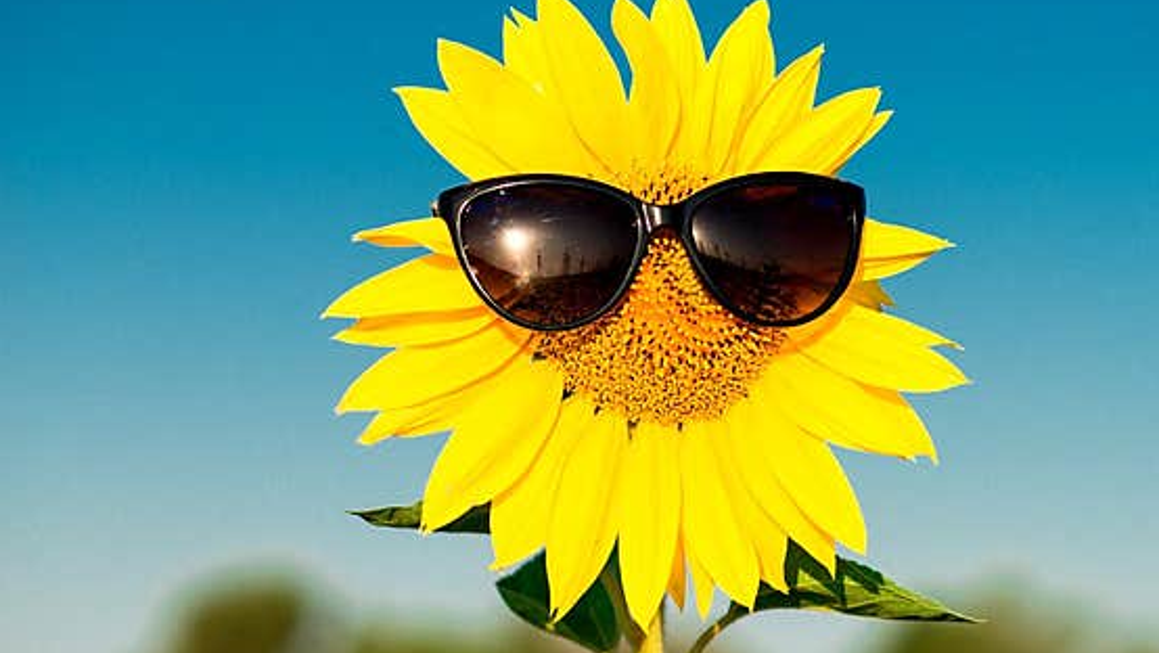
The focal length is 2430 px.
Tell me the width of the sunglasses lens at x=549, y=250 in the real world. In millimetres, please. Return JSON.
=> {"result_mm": 58}
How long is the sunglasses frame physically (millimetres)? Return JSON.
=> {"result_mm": 143}
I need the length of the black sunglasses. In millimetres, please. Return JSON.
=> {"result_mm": 138}
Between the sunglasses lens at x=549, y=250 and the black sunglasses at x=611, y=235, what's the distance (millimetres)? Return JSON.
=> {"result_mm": 30}
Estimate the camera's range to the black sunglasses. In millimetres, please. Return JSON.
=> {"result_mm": 842}
